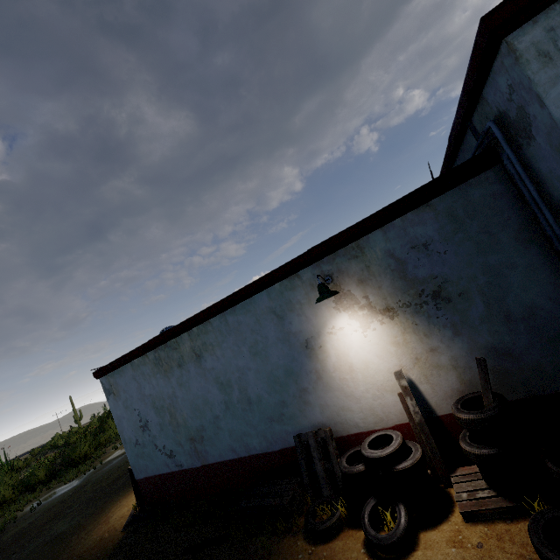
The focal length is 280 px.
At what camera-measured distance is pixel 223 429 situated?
6617 millimetres

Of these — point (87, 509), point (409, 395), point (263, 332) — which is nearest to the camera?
point (409, 395)

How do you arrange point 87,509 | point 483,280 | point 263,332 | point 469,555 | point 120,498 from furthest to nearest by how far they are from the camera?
point 87,509 → point 120,498 → point 263,332 → point 483,280 → point 469,555

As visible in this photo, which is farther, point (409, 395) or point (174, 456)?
point (174, 456)

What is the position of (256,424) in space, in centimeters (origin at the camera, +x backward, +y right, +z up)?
(-618, -51, -320)

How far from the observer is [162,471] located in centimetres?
774

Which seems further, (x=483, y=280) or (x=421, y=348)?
(x=421, y=348)

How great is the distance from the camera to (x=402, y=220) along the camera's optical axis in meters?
4.54

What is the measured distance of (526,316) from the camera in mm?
3947

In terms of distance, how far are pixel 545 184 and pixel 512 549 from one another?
13.3 ft

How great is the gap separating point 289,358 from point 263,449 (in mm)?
2250

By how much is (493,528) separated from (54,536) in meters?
13.7

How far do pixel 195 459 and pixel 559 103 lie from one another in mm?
8967

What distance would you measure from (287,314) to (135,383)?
534cm

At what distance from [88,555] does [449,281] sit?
10663 millimetres

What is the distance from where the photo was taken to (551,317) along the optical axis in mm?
3828

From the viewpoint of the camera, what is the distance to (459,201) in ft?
13.7

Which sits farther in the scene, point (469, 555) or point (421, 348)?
point (421, 348)

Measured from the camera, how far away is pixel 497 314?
4.09m

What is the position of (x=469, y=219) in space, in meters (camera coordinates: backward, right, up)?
(-4.14, 2.80, 0.90)

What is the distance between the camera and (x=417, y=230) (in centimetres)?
446

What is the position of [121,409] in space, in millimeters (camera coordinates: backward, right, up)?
(-8328, -4724, -3839)

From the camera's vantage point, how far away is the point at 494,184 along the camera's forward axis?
13.0 ft
